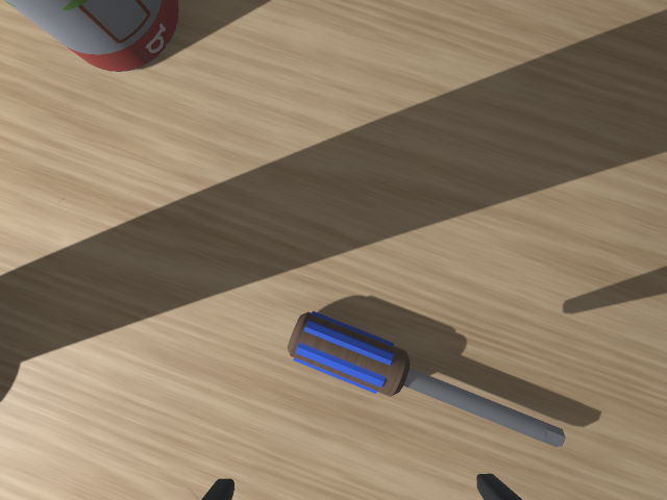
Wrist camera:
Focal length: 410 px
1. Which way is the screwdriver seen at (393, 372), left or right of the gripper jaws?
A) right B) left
A
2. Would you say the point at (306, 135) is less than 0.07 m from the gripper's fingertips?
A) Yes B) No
B
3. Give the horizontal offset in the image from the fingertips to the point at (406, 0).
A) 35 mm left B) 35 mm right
B
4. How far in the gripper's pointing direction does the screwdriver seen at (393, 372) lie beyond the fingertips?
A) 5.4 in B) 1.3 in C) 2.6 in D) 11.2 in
C
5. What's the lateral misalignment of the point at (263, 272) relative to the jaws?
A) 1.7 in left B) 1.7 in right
A
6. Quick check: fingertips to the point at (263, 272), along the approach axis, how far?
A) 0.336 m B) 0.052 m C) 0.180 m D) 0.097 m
D
